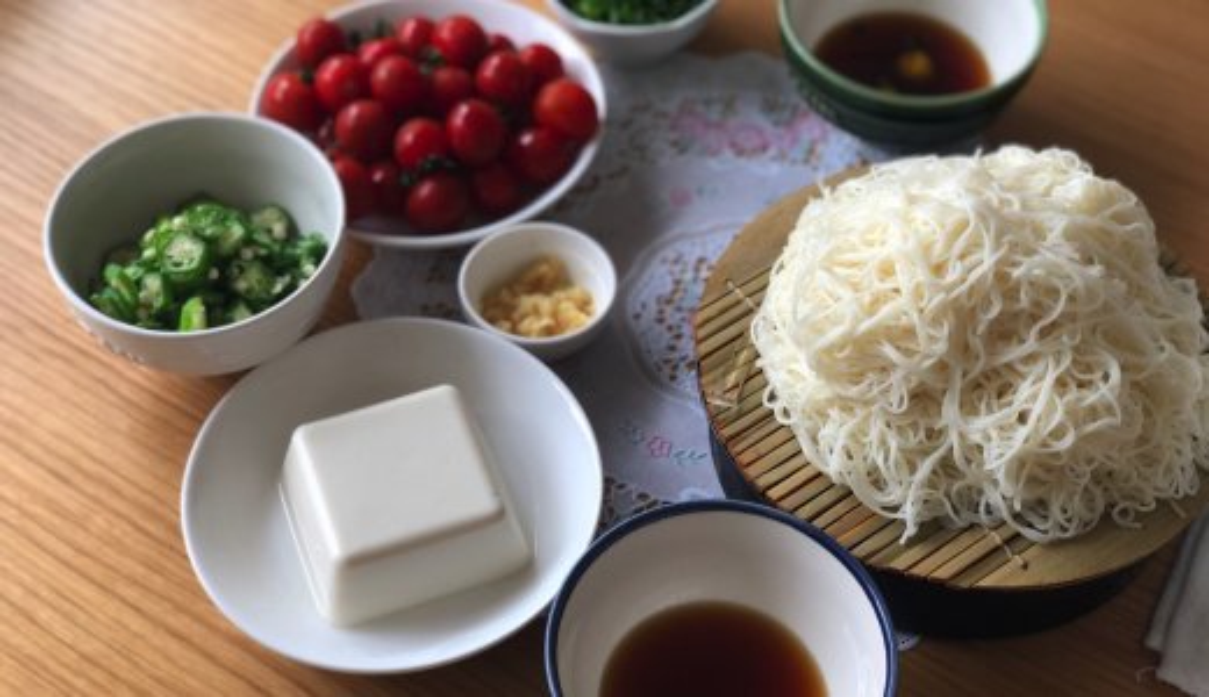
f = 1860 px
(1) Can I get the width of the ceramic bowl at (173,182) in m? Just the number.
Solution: 0.124
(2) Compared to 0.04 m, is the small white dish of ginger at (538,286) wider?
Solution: yep
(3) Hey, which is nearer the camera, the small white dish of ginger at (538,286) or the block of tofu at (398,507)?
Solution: block of tofu
